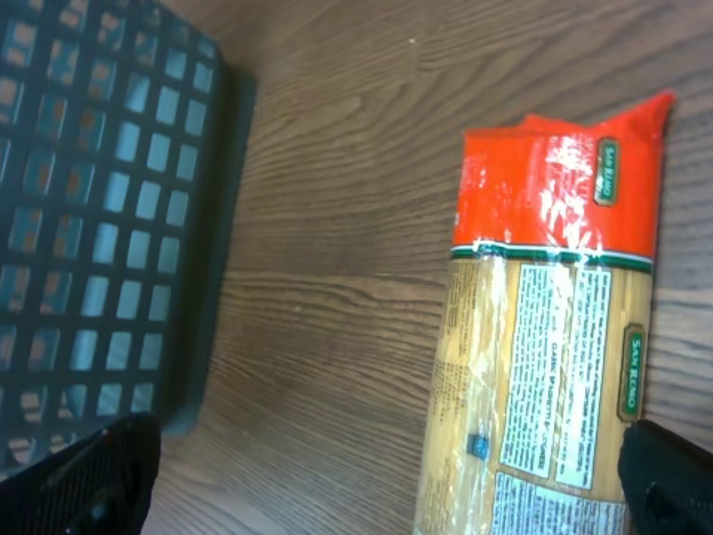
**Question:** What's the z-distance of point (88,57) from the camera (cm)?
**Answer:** 33.0 cm

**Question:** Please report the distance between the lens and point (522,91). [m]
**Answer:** 0.235 m

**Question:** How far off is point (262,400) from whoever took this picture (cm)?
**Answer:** 34.8 cm

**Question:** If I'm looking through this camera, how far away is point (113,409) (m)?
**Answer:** 0.351 m

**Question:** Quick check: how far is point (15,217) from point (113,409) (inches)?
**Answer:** 5.6 in

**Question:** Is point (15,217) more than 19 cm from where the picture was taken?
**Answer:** Yes

